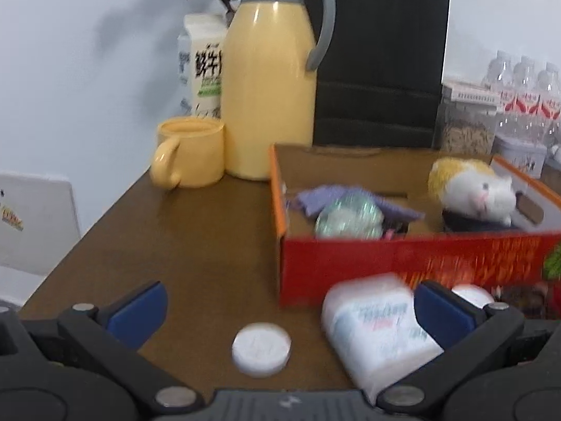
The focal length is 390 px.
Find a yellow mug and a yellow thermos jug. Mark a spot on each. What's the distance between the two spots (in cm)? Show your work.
Yellow mug: at (188, 158), depth ~ 50.4 cm
Yellow thermos jug: at (272, 57), depth ~ 49.1 cm
Difference across the image ~ 17.3 cm
Depth difference = 50.4 - 49.1 = 1.3 cm
Total distance = sqrt(difference across the image**2 + depth difference**2) = sqrt(17.3**2 + 1.3**2) = 17.3 cm
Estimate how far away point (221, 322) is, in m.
0.292
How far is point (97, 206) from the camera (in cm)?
89.9
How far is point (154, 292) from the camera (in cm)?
12.5
